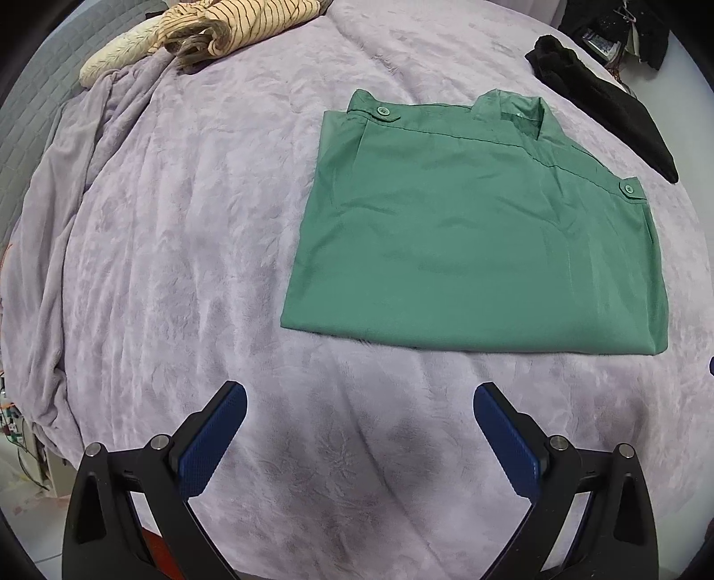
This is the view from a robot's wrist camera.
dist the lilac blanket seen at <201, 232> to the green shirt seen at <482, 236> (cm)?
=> Approximately 30.2 centimeters
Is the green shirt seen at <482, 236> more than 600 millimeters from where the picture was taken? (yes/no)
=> No
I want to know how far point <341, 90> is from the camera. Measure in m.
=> Approximately 0.308 meters
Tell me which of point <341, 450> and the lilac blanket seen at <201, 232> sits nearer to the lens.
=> Point <341, 450>
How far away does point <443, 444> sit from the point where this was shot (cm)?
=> Approximately 20.8 centimeters
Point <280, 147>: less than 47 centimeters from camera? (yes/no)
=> Yes
